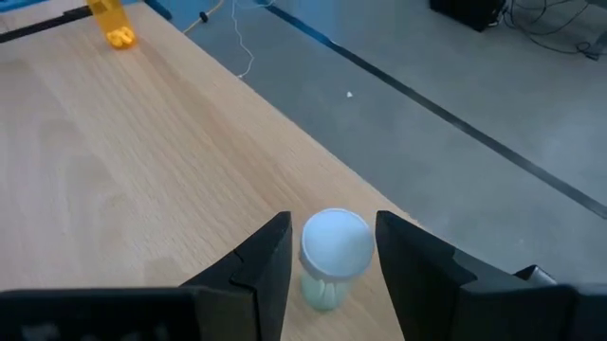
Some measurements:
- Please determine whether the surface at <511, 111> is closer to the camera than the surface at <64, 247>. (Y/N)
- N
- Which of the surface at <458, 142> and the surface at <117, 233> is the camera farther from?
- The surface at <458, 142>
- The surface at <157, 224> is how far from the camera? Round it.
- 0.17 m
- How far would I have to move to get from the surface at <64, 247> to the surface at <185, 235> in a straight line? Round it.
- 0.06 m
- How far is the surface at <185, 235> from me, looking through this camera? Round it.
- 0.17 m
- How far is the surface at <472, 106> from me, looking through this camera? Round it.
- 1.73 m
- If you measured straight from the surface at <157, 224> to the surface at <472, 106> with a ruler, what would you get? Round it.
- 1.90 m
